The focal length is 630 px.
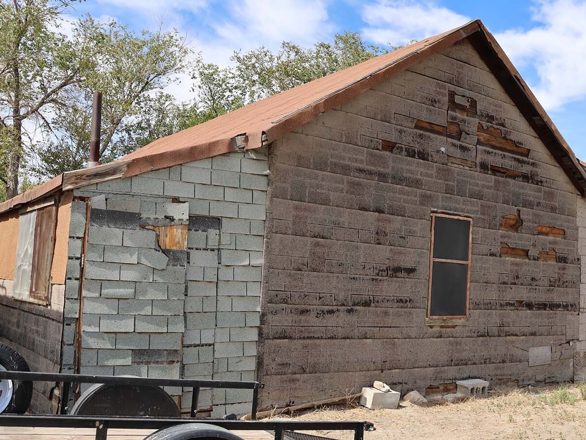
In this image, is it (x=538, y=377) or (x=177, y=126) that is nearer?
(x=538, y=377)

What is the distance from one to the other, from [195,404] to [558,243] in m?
8.87

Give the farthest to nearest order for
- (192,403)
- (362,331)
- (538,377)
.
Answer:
(538,377), (362,331), (192,403)

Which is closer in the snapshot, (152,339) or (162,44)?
(152,339)

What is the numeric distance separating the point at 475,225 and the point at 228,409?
16.6ft

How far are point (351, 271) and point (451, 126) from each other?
315 cm

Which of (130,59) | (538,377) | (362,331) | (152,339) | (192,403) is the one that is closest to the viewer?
(192,403)

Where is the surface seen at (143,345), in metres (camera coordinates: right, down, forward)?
(-1.66, 1.41, 7.07)

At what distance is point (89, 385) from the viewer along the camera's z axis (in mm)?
6648

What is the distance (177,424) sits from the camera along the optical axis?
337cm

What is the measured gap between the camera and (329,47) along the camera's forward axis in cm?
3430

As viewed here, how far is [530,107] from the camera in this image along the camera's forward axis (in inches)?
433

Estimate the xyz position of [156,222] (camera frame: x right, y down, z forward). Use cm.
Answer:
(-155, 3, 719)

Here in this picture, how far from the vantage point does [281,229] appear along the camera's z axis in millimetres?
8065

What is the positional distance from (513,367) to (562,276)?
2.06 meters

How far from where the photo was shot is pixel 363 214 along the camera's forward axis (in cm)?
887

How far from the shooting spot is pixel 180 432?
3.17m

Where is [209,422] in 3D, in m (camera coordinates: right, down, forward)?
(-0.45, 1.10, 3.43)

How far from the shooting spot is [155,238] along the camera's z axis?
7152 millimetres

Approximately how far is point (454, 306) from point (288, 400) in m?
3.30

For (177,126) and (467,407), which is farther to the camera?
(177,126)

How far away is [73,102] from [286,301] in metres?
22.7

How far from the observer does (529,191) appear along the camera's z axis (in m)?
11.0
